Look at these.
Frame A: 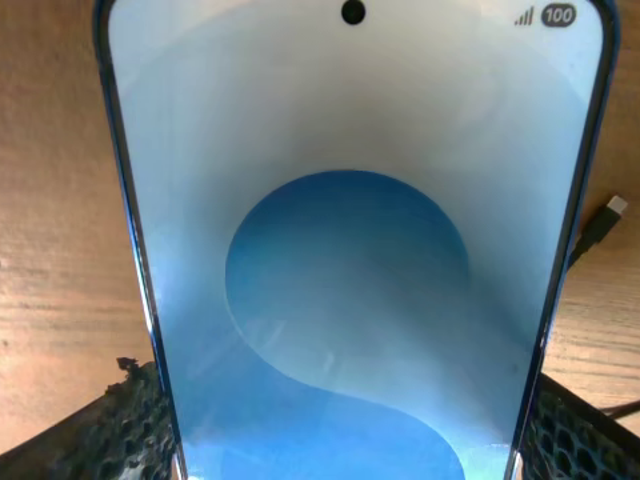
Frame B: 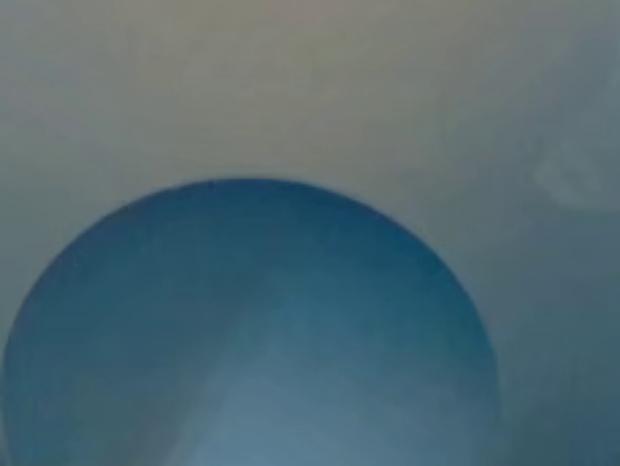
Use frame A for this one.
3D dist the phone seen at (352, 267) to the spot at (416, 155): 0.02 m.
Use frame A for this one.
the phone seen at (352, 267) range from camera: 0.07 m.
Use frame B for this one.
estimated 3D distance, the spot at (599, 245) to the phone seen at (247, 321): 0.03 m.
